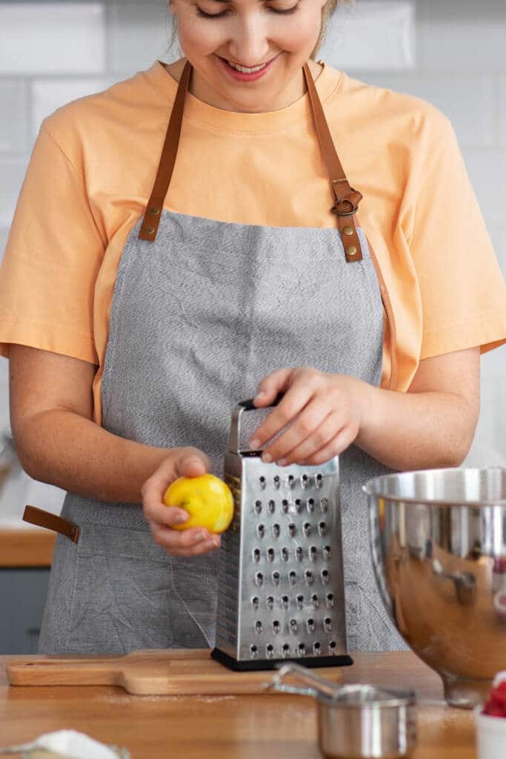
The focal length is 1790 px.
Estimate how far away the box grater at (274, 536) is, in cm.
169.2
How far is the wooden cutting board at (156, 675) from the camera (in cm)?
166.7
